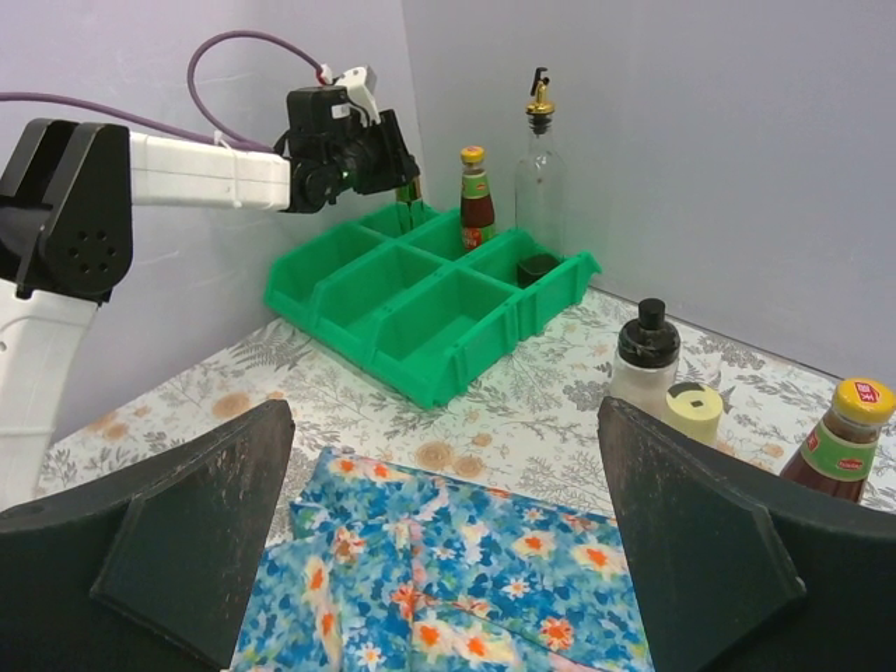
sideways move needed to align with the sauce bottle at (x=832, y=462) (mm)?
263 millimetres right
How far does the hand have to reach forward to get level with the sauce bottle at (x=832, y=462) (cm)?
9.6 centimetres
